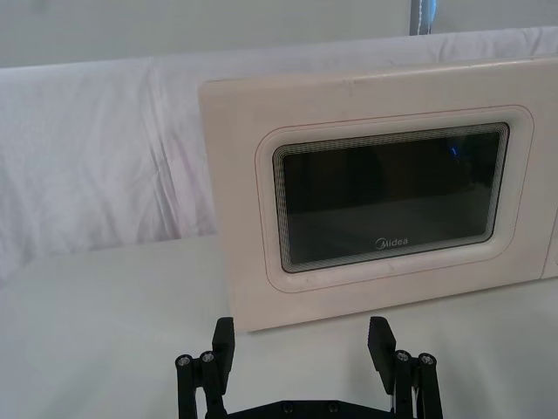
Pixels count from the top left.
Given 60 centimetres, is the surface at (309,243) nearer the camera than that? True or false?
true
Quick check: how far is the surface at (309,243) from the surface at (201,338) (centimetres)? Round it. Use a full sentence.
A straight line from the surface at (309,243) to the surface at (201,338) would be 16 centimetres long.
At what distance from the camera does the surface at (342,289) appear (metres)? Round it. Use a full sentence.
In camera coordinates, the surface at (342,289) has a depth of 0.35 metres.
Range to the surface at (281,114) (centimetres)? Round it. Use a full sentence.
The range from the camera to the surface at (281,114) is 27 centimetres.
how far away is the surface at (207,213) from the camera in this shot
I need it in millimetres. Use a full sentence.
The surface at (207,213) lies at roughly 663 millimetres from the camera.
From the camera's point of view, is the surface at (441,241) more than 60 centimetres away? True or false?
false
